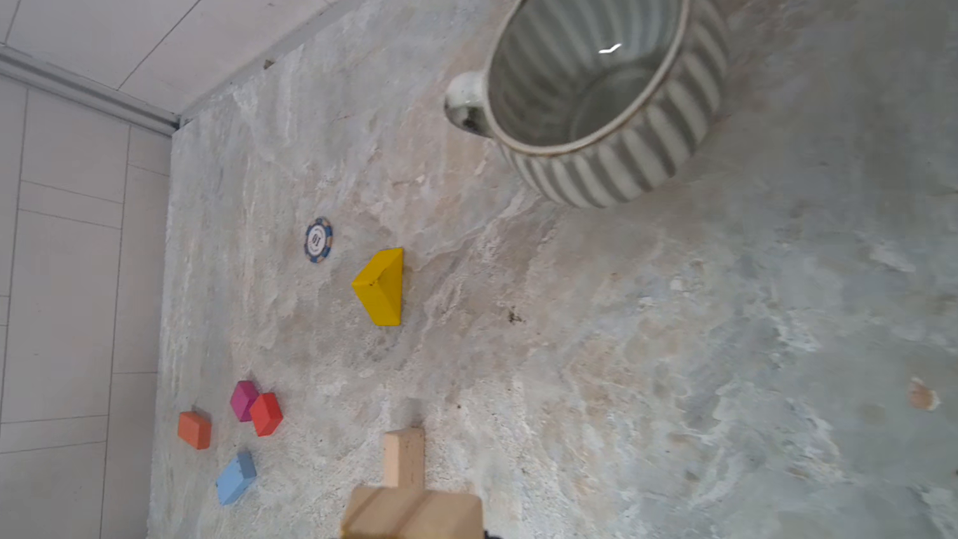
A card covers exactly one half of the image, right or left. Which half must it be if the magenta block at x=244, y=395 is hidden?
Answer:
left
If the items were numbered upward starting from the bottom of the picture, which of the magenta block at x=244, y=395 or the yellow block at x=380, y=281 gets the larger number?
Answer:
the yellow block
